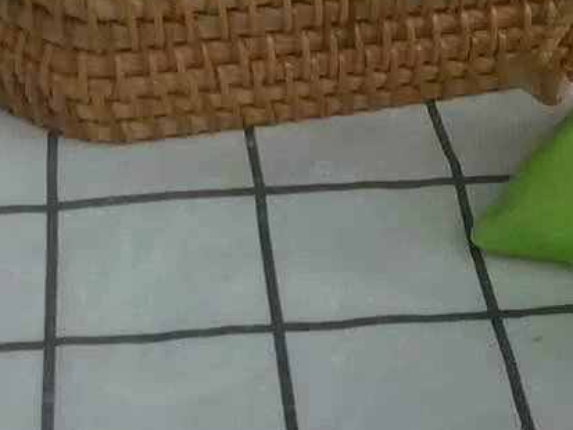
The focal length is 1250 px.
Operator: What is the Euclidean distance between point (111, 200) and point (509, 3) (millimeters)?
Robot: about 109 millimeters
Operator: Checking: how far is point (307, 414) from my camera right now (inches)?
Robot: about 10.3 inches
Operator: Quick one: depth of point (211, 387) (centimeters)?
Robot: about 26.6 centimeters
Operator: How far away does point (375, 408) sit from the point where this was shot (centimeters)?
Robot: about 26.4 centimeters
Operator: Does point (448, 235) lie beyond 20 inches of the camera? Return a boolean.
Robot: false
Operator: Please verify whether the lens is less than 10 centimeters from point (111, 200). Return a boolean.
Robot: false
